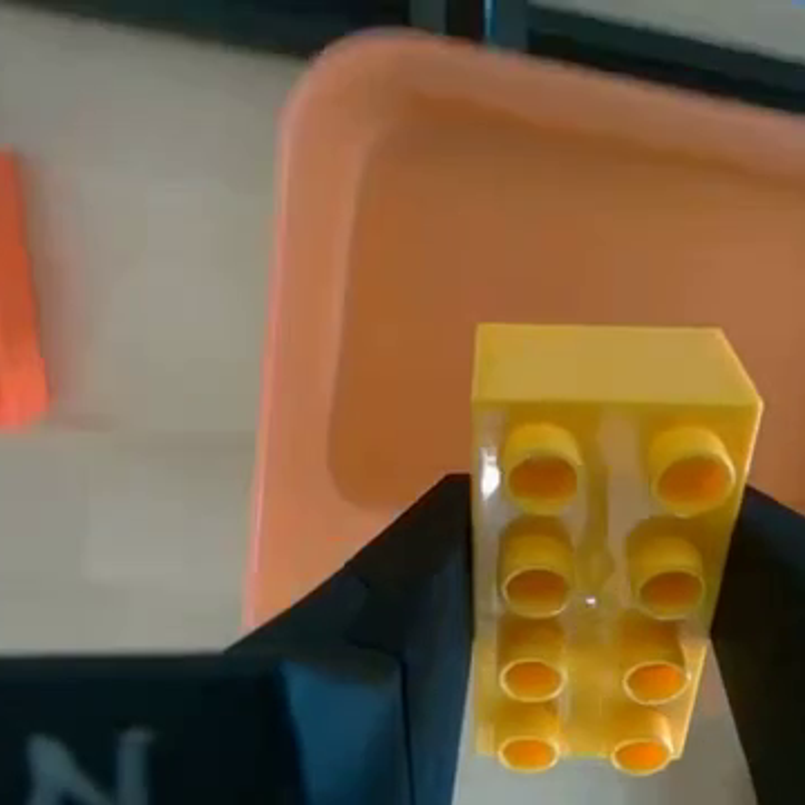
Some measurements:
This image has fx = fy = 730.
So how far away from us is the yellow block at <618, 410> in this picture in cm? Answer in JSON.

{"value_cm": 8.1}

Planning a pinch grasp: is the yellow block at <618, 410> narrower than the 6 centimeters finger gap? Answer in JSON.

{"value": true}

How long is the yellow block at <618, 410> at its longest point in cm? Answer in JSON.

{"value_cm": 6.1}

